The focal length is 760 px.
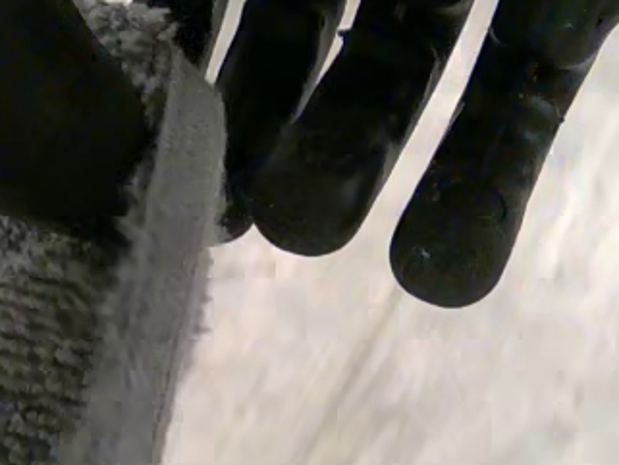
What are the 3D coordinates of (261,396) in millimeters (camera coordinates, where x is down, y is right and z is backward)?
(148, -44, -678)

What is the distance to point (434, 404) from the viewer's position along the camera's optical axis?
65.6 centimetres

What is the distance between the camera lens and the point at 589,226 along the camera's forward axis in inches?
30.35

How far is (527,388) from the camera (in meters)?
0.658

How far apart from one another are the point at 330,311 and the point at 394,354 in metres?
0.076

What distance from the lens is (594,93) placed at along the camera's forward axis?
90.5 centimetres

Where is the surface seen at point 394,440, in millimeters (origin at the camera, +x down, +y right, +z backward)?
(174, 70, -636)

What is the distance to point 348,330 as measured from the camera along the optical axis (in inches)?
28.25

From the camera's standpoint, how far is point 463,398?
65.7 centimetres

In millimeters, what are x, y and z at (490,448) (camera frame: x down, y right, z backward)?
(175, 145, -623)

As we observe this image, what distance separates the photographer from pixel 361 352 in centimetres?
69.9

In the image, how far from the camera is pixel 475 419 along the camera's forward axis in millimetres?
642

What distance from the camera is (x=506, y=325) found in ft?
2.307
